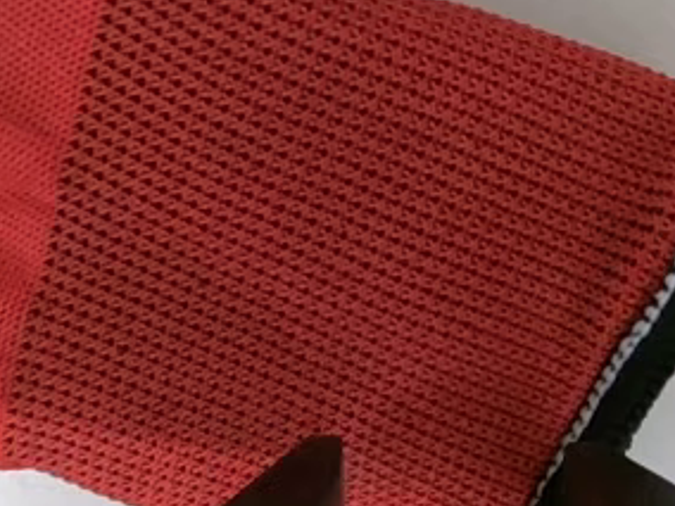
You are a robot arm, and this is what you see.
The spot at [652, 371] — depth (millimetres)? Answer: The camera is separated from the spot at [652, 371] by 97 mm.
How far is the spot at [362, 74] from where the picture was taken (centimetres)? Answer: The camera sees the spot at [362, 74] at a depth of 9.9 cm.
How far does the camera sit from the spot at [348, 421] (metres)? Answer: The distance between the lens and the spot at [348, 421] is 0.102 m.
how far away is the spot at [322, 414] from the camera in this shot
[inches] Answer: Relative to the camera, the spot at [322, 414] sits at a depth of 4.1 in.
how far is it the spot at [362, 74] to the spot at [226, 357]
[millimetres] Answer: The spot at [362, 74] and the spot at [226, 357] are 35 mm apart.
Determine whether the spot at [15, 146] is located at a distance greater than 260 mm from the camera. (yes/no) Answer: no
